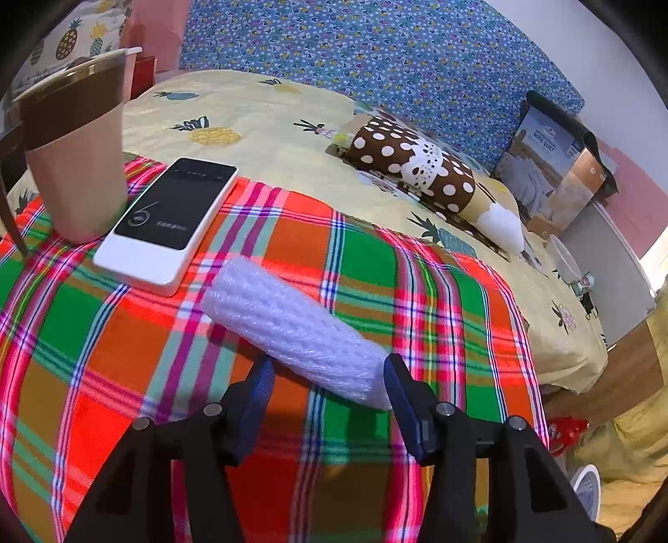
**Question:** Tell me the distance between the camera and pixel x=156, y=382. Report lengths in inches. Round it.
**Answer:** around 4 inches

**Question:** Tell me the distance between the camera and pixel x=231, y=113. Report lengths in inches. Round it.
**Answer:** around 19 inches

**Question:** Tell me the distance between the camera and pixel x=120, y=380. Report lengths in inches. Round it.
**Answer:** around 4 inches

**Question:** Tell me the distance between the camera and pixel x=452, y=113. Report lengths in inches. Round it.
**Answer:** around 33 inches

**Question:** Tell me the distance between the camera and pixel x=168, y=233. Report lengths in inches. Round it.
**Answer:** around 6 inches

**Question:** Tell me the distance between the camera and pixel x=411, y=219. Report lengths in inches. Round it.
**Answer:** around 18 inches

**Question:** I want to know how far pixel x=538, y=202 is from the camera. Report lengths in inches. Round it.
**Answer:** around 29 inches

